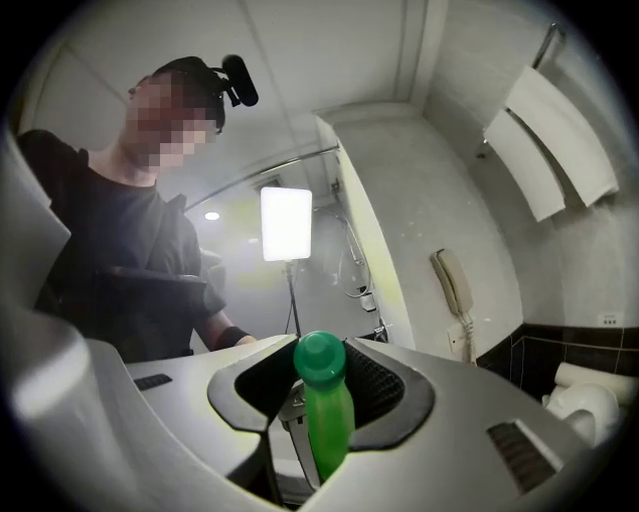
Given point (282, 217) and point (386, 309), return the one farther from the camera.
That would be point (282, 217).
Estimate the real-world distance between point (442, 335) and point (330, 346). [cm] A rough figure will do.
My estimate is 54 centimetres.
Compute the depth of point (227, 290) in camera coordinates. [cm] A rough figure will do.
Depth: 134 centimetres.
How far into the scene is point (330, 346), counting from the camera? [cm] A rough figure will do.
Point (330, 346) sits about 9 centimetres away.
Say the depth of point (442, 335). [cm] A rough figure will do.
Maybe 39 centimetres.
